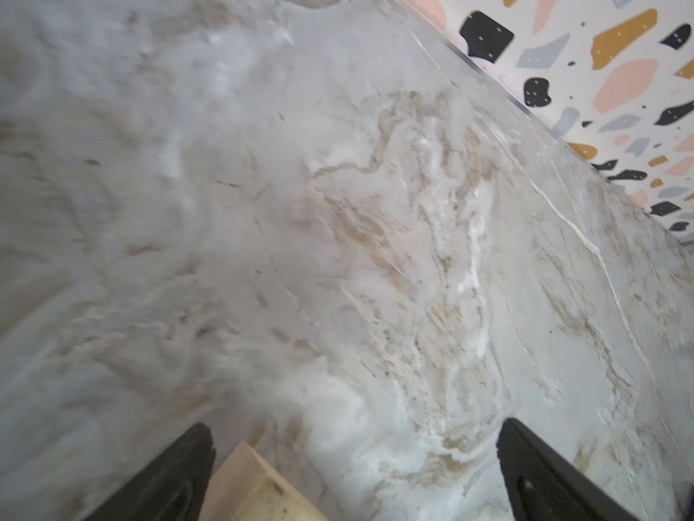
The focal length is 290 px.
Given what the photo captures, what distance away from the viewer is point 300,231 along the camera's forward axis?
0.158m

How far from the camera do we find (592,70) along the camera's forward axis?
31.7 centimetres

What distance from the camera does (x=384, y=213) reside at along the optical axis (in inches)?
7.46

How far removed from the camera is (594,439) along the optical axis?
0.264 m

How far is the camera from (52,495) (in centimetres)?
9.5

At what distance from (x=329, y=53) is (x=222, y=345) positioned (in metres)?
0.177

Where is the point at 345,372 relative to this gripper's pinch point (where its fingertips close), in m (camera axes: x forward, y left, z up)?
(0.060, 0.003, -0.002)

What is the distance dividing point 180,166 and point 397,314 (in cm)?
13.5

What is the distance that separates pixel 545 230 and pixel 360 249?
22.7cm

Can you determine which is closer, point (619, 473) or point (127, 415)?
point (127, 415)

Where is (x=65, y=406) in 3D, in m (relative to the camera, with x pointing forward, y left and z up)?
(0.101, 0.096, -0.047)

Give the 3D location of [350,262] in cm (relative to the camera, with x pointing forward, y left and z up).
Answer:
(16.9, -0.2, -0.2)

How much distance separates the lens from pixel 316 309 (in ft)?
0.502

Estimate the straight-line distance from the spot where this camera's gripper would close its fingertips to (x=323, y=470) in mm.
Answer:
62

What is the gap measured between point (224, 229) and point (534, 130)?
343 millimetres

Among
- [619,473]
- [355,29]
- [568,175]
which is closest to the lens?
[355,29]

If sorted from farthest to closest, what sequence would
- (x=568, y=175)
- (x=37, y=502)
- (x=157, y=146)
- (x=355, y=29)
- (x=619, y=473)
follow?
(x=568, y=175) > (x=619, y=473) > (x=355, y=29) > (x=157, y=146) > (x=37, y=502)

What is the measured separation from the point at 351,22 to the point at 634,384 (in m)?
0.461

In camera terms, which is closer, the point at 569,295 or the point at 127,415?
the point at 127,415

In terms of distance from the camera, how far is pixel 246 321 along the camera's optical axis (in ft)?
0.443

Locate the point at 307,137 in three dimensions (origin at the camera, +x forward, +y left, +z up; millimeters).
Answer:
(172, 23, 66)

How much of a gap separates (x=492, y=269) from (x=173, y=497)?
9.20 inches

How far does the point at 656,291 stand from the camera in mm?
427

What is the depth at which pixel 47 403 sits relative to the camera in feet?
0.325

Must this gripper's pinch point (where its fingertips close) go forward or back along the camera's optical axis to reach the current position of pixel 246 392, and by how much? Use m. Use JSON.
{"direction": "forward", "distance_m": 0.035}

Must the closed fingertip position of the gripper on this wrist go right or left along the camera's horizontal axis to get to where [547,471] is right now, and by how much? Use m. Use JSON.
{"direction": "right", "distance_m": 0.046}

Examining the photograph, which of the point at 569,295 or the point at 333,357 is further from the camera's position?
the point at 569,295
